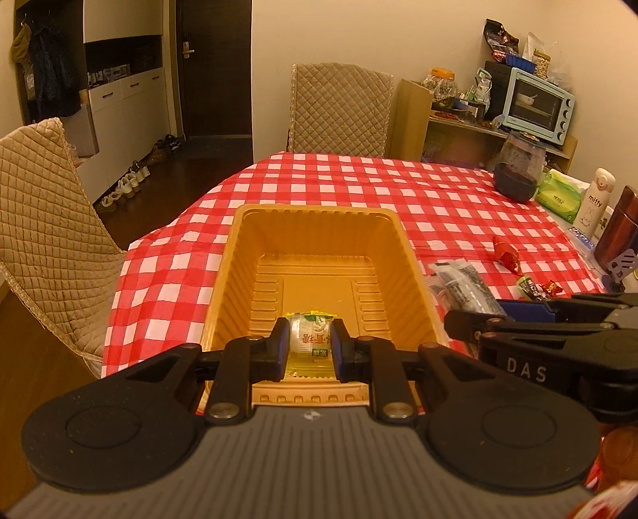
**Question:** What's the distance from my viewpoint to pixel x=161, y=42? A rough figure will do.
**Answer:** 2151 millimeters

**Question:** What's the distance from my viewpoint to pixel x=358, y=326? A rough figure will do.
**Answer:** 323 millimeters

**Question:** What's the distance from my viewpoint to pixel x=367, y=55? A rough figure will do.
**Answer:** 1167 millimeters

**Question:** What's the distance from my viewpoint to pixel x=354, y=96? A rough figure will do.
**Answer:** 1116 millimeters

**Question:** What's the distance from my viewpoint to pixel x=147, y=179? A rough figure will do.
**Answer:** 2197 millimeters

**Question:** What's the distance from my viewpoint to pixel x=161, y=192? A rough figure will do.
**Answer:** 2043 millimeters

